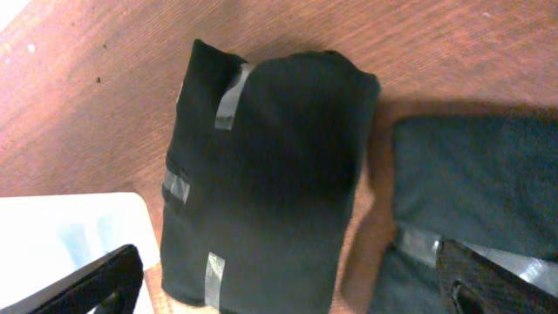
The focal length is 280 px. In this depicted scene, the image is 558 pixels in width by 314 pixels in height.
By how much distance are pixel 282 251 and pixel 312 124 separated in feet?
0.246

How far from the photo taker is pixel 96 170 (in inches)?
11.24

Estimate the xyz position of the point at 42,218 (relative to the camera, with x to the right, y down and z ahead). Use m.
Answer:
(-0.259, 0.069, 0.310)

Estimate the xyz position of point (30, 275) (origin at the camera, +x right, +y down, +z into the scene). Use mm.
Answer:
(-281, 137, 321)

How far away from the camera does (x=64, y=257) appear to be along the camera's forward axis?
0.299 meters

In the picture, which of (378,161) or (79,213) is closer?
(378,161)

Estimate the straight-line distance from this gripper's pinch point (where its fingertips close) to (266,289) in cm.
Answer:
8.9

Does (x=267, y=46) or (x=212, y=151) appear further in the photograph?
(x=267, y=46)

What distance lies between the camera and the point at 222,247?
0.174 meters

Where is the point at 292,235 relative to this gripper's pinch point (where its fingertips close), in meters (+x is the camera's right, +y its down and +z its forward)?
(0.009, 0.010, 0.066)

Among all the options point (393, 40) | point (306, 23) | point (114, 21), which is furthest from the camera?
point (114, 21)

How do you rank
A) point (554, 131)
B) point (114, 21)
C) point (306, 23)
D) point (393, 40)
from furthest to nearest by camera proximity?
1. point (114, 21)
2. point (306, 23)
3. point (393, 40)
4. point (554, 131)

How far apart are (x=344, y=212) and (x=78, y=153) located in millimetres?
282

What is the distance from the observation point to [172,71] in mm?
250

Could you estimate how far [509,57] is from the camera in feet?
0.526

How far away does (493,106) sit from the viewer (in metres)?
0.163

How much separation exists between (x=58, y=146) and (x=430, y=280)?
0.365 metres

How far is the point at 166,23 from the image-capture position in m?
0.252

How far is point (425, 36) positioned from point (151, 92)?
0.225 meters

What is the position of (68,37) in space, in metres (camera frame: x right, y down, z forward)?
(-0.224, -0.128, 0.301)

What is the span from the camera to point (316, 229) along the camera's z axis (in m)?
0.160

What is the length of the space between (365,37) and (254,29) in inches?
3.37

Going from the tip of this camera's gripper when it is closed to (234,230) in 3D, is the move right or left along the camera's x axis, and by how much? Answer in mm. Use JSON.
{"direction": "left", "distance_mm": 25}

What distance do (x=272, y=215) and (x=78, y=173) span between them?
9.65 inches

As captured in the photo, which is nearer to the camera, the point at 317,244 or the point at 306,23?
the point at 317,244

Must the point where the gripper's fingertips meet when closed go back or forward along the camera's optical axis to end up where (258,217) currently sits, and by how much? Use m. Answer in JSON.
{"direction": "forward", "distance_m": 0.069}

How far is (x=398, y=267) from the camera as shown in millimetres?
157
